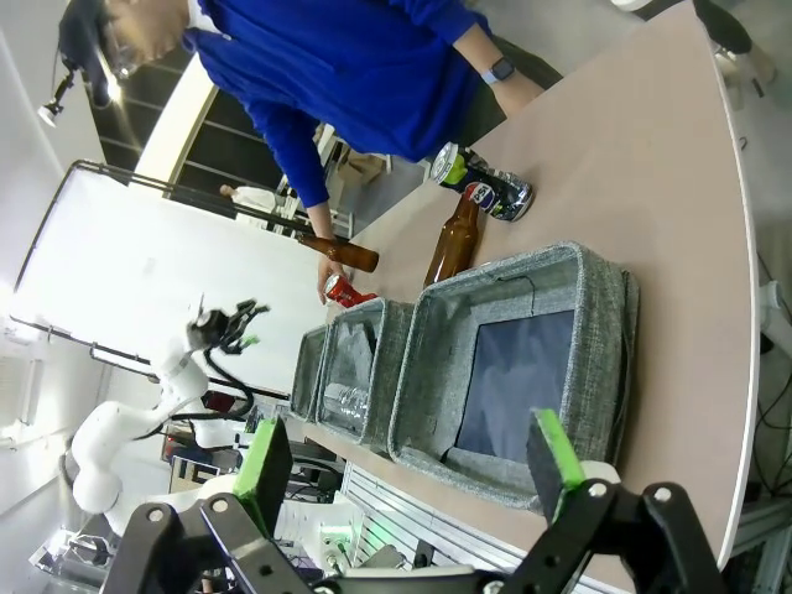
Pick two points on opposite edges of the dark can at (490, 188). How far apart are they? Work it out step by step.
True span ≈ 13.1 cm
Opposite edges: (437, 157), (526, 209)
Span in pixels = sqrt((526 - 437)^2 + (209 - 157)^2) = 103 px
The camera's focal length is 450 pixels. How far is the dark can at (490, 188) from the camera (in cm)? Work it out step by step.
Depth = focal length * true span / span in pixels = 450 * 13.1 / 103 = 57.2 cm
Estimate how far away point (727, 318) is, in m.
0.28
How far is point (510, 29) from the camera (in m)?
2.42
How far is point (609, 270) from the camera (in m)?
0.35
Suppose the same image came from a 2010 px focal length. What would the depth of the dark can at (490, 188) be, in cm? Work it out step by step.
Depth = focal length * true span / span in pixels = 2010 * 13.1 / 103 = 255.6 cm
